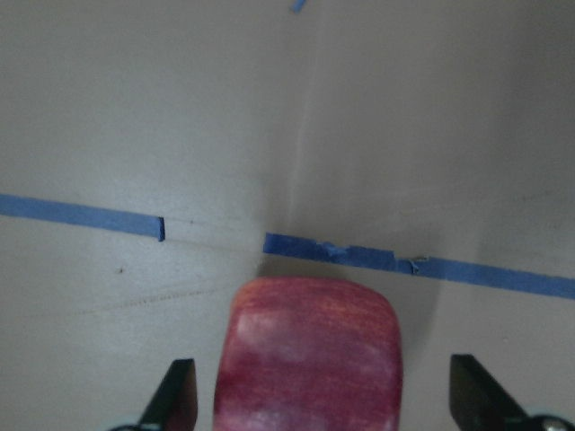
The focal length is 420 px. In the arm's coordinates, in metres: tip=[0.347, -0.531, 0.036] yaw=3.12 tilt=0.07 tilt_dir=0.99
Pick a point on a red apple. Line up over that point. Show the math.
Red apple: pixel (310, 363)
Where the gripper would land: (320, 365)
Error right in the image ≈ -0.003 m
Error up in the image ≈ 0.013 m
Image right, in the arm's axes = (cos(yaw), sin(yaw)) = (cos(3.12), sin(3.12)) = (-1.000, 0.022)
Image up, in the arm's axes = (-sin(yaw), cos(yaw)) = (-0.022, -1.000)
Move = error right * image right + error up * image up = -0.003 * (-1.000, 0.022) + 0.013 * (-0.022, -1.000) = (0.003, -0.013) m
Goal = tip + move = (0.347, -0.531) + (0.003, -0.013) = (0.350, -0.544) m
Length of the move = sqrt(0.003^2 + (-0.013)^2) = 0.013 m
Already lined up (within 0.02 m)? 0.013 < 0.02, so yes
